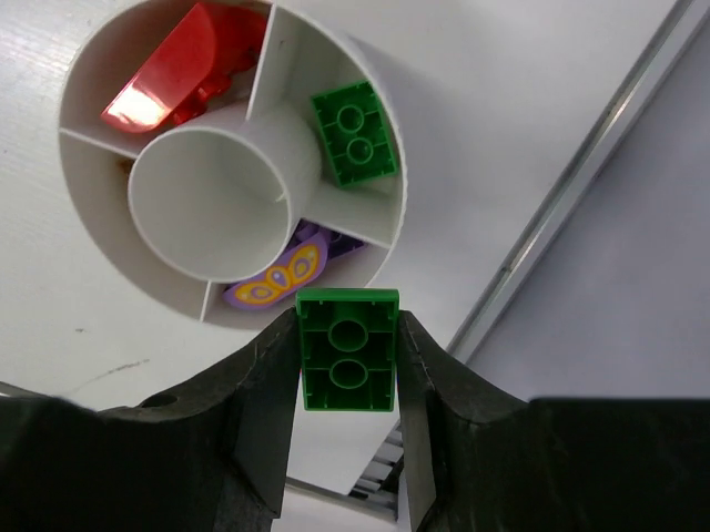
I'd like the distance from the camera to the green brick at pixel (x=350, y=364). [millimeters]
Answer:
It's 147 millimeters away.
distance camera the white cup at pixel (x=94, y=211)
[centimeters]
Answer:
About 19.8 centimeters from the camera.
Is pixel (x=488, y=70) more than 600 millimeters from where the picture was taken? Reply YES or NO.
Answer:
NO
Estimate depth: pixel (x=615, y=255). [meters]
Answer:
Maybe 0.254 meters.
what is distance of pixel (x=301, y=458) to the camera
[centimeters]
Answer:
I'd estimate 40.0 centimeters.
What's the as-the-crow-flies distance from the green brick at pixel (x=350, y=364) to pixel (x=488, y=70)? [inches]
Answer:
roughly 7.3 inches
